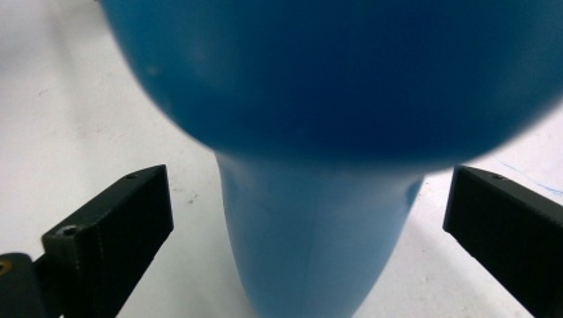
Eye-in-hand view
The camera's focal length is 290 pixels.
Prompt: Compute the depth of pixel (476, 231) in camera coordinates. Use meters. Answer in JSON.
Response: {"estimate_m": 0.083}

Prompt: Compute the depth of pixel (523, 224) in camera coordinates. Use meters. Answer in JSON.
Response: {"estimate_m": 0.069}

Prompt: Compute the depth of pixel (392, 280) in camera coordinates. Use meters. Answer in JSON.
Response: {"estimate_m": 0.147}

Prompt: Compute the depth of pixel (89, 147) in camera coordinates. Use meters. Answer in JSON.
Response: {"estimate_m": 0.208}

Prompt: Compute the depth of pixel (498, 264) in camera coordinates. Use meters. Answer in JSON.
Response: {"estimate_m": 0.076}

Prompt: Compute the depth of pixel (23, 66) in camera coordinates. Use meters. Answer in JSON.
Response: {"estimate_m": 0.271}

